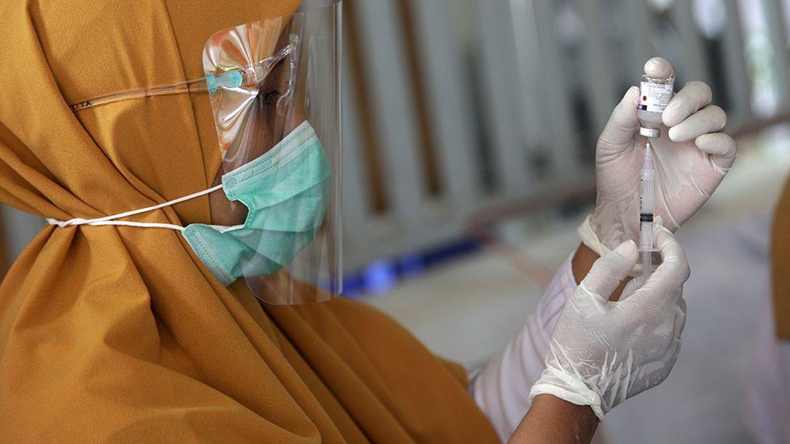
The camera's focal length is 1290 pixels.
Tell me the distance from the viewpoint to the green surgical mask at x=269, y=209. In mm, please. Estimated at 830 millimetres.
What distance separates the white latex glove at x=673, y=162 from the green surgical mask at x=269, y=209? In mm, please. ~271 millimetres
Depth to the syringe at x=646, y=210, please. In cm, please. The depth is 84.3 centimetres.
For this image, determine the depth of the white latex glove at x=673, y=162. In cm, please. Around 86.1 centimetres.
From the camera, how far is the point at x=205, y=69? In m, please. Roughly 0.805 metres from the viewpoint.
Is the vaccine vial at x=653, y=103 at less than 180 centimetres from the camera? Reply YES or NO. YES
